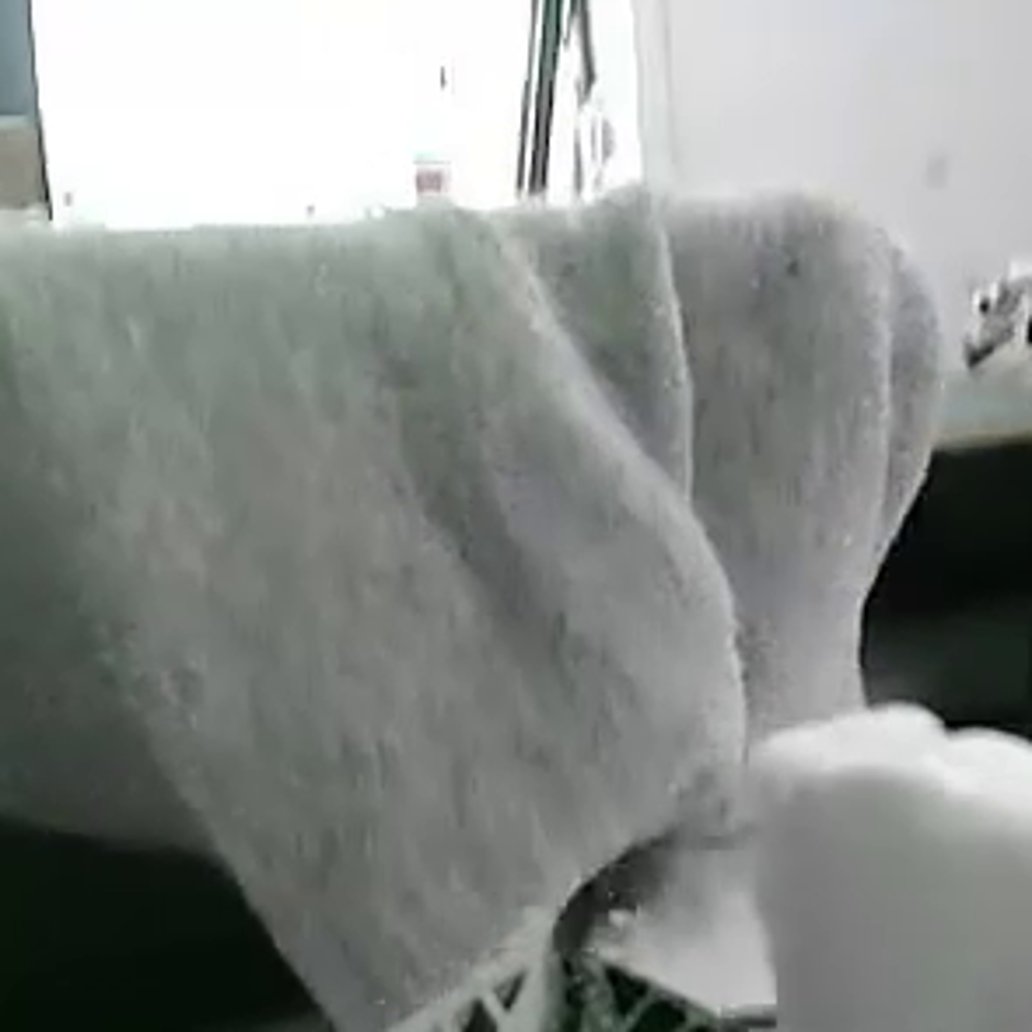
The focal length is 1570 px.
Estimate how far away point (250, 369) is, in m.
0.358
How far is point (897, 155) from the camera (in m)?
2.877
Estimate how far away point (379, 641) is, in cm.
36.7
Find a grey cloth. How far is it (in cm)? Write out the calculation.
Pixel: (390, 561)
Opposite edges: (233, 231), (255, 912)
Apparent size = √((255 − 233)² + (912 − 231)²) = 681 px
Physical size ≈ 15.6 cm
Distance from the camera = focal length × physical size ÷ apparent size = 1570 × 15.6 ÷ 681 = 36.0 cm
